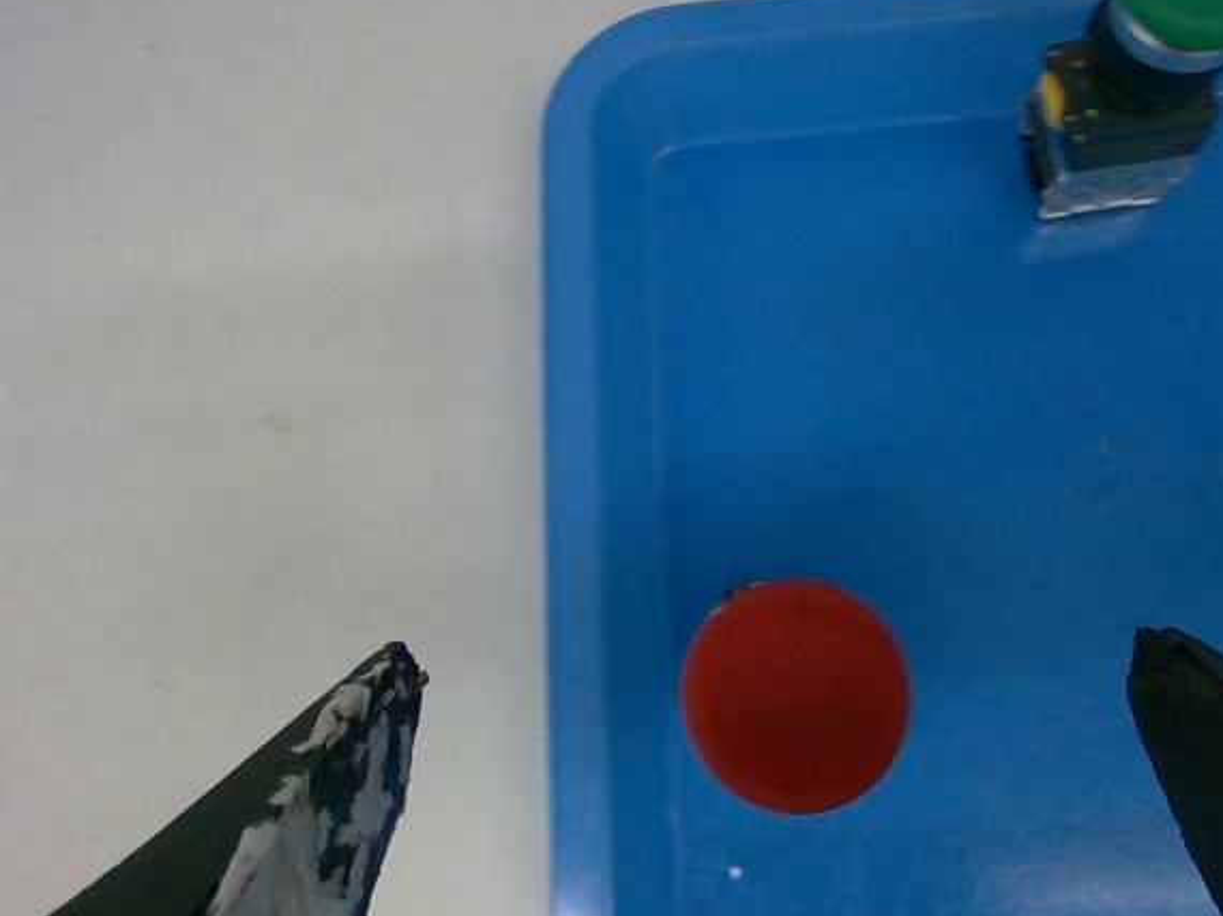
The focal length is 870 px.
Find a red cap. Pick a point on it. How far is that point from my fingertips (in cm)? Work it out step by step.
Where the fingertips would meet: at (780, 665), depth ~ 10.0 cm
Red cap: at (794, 693), depth ~ 14.3 cm
Ahead = object depth - fingertip depth = 14.3 - 10.0 = 4.3 cm
Right of the fingertips ~ 0.6 cm
Down from the fingertips ~ 1.5 cm
Total distance = sqrt(ahead**2 + right**2 + down**2) = sqrt(4.3**2 + 0.6**2 + 1.5**2) = 4.6 cm
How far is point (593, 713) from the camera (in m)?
0.188
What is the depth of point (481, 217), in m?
0.252
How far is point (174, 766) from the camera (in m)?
0.226
